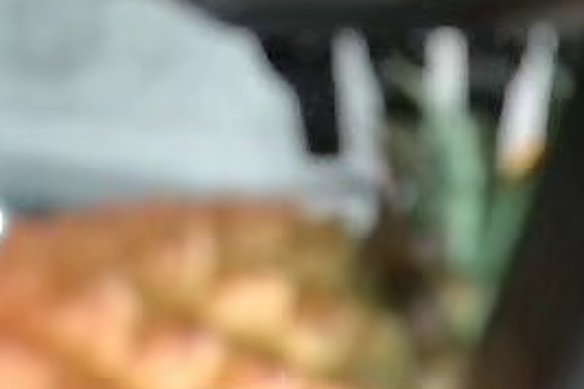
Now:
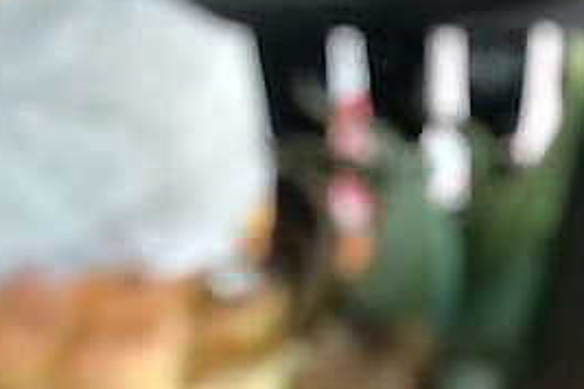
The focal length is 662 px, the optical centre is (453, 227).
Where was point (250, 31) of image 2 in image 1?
on the gripper
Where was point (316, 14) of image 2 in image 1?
on the gripper
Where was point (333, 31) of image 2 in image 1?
on the gripper
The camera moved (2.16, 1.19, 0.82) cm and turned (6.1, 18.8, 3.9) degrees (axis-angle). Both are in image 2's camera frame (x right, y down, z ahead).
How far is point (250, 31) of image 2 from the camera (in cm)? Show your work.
Same point in image 1: it moves with the camera, so can't triangulate
Estimated depth ~ 7.5 cm
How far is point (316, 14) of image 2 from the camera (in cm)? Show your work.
Same point in image 1: it moves with the camera, so can't triangulate
Estimated depth ~ 7.0 cm
